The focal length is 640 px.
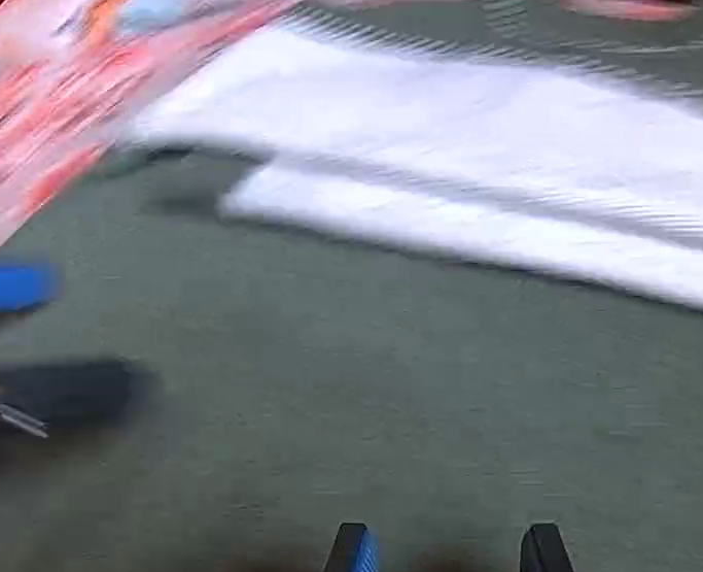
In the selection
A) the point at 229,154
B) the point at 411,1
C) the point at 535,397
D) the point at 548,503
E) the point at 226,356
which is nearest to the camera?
the point at 548,503

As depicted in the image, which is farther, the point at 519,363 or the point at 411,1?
the point at 411,1

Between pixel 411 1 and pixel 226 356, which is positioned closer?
pixel 226 356

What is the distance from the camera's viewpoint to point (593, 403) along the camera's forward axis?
150 millimetres

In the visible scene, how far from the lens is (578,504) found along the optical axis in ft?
0.432

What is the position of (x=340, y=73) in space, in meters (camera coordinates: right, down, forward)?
(-0.008, -0.105, 0.303)

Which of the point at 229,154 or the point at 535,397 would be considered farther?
the point at 229,154

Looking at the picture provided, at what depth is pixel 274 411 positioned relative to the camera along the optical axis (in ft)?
0.572

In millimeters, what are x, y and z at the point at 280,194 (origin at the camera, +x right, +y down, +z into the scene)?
(-28, -35, 242)

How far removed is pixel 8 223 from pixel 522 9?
12.93 inches

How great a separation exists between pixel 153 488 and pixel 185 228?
0.396 feet

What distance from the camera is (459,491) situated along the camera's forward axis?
14.3 centimetres

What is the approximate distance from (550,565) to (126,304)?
0.186 m

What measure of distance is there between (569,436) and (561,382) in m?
0.017

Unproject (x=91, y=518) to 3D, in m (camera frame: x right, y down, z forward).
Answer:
(-0.078, 0.064, 0.164)

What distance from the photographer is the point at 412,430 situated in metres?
0.159

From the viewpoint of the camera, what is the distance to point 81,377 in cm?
14.2

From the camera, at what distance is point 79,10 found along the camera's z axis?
113.8cm

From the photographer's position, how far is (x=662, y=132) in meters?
0.206

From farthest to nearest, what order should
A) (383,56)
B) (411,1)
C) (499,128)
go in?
(411,1) > (383,56) > (499,128)

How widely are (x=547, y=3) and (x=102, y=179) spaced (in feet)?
0.900

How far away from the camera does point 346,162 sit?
0.786 feet

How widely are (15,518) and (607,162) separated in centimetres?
22.5
